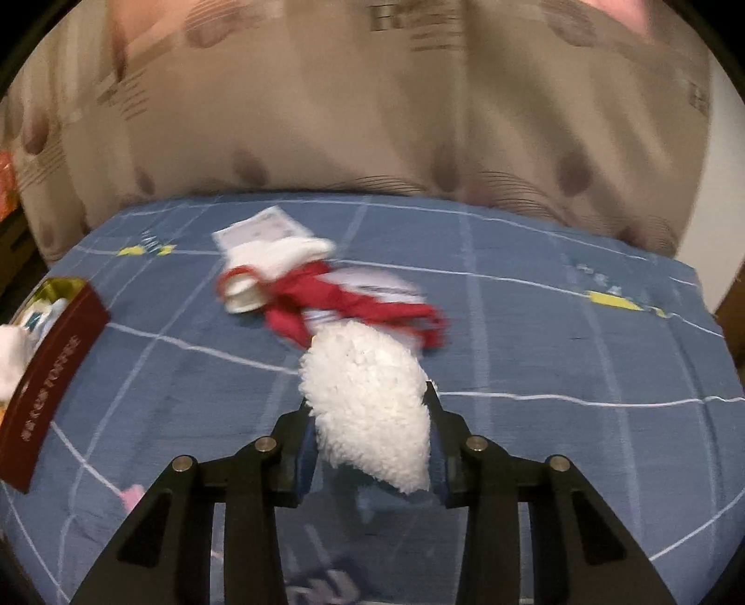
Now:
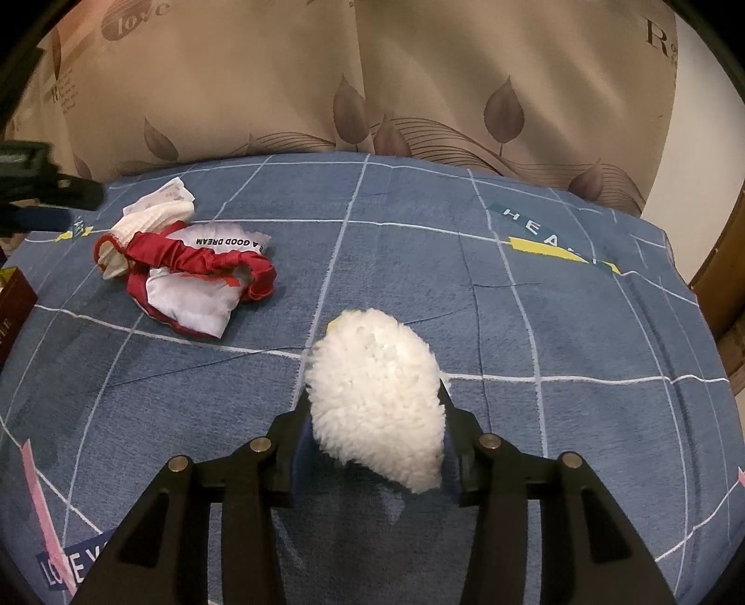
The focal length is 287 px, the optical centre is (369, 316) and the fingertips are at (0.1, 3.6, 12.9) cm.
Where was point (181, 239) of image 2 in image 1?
[340, 284]
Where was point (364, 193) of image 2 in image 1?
[475, 246]
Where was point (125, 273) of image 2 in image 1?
[261, 308]
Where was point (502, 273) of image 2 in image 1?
[587, 323]
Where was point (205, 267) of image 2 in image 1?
[379, 315]
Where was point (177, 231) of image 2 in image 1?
[328, 273]
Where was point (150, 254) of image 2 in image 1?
[310, 296]
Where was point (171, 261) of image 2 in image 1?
[337, 305]
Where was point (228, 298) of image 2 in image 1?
[409, 344]
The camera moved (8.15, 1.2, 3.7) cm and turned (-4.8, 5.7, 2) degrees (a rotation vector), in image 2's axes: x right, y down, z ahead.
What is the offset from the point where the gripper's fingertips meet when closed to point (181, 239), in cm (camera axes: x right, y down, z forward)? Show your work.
Match in image 1: (340, 284)
Lens distortion: too large to triangulate
Depth by eye ~ 15.4 cm
Right of the camera ~ -12.4 cm
Down from the camera ~ -5.0 cm
Offset = (right, down, depth) - fingertips = (-12.4, -5.0, 15.4) - (0.1, 3.6, 12.9) = (-12.5, -8.6, 2.5) cm
Is that point where the fingertips would close? no
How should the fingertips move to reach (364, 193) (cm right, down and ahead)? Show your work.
Match in image 1: (475, 246)
Lens distortion: too large to triangulate
Depth by eye ~ 24.1 cm
Right of the camera ~ -0.5 cm
Down from the camera ~ -11.0 cm
Offset = (right, down, depth) - fingertips = (-0.5, -11.0, 24.1) - (0.1, 3.6, 12.9) = (-0.6, -14.6, 11.2) cm
Is that point where the fingertips would close? no
